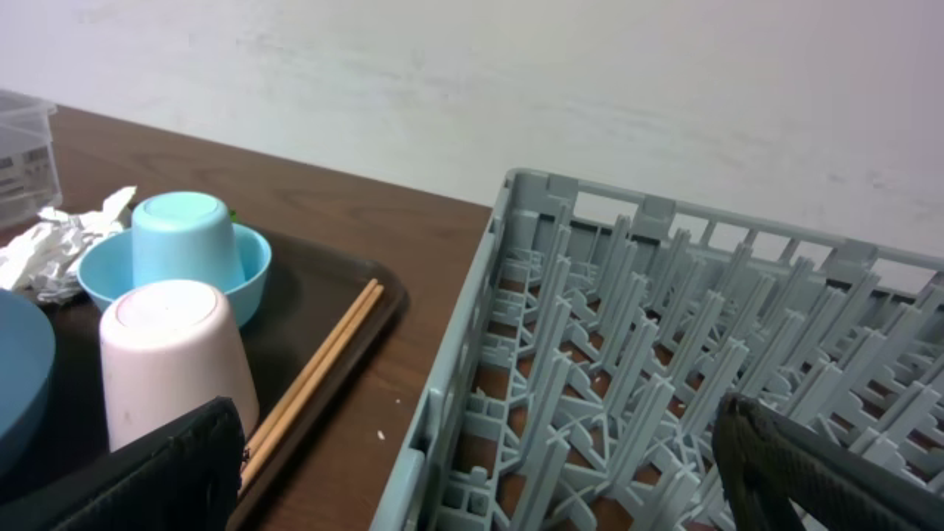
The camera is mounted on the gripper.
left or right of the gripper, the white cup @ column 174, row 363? Confirmed: left.
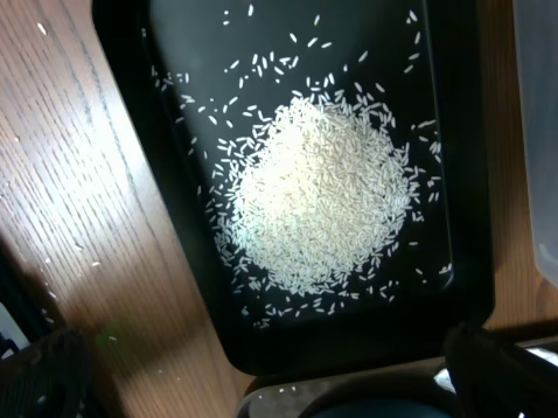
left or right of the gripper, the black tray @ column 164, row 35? Confirmed: left.
